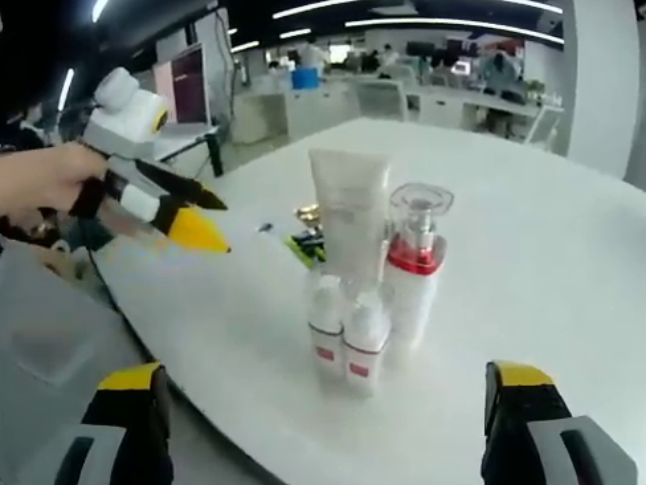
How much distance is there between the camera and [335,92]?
2.431 meters

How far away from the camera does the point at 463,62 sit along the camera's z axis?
3.624 metres

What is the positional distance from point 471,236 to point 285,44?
18.084ft

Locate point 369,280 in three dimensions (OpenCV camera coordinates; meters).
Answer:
(0.038, 0.030, 0.222)

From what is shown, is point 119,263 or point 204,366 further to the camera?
point 119,263

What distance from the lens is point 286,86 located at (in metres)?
3.030

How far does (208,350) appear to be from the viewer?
278 mm

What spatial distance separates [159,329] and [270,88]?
359.4 centimetres

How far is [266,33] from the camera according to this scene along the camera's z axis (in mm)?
4195

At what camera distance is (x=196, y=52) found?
53.7 centimetres

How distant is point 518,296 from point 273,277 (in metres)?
0.324

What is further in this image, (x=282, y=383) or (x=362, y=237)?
(x=282, y=383)

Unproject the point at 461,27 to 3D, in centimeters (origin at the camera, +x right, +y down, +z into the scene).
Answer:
(234.8, -368.4, 330.1)

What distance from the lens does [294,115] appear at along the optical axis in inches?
114.90

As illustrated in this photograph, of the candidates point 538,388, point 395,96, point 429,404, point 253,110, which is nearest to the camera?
point 538,388

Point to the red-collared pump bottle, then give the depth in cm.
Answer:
(409,263), 18.2 cm

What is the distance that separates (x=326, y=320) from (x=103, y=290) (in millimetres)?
468

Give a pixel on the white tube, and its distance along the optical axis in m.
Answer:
[350,210], 0.201 m

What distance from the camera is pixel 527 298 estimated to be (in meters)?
0.282
